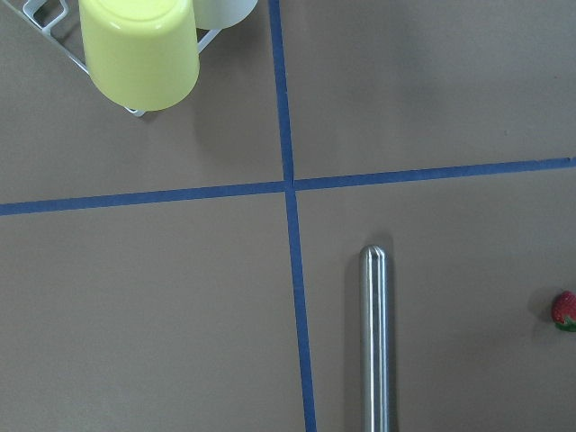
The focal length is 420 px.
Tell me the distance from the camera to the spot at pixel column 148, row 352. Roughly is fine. 37 cm.
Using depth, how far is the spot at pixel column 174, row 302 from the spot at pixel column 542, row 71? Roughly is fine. 40 cm.
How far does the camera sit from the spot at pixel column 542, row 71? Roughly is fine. 39 cm.
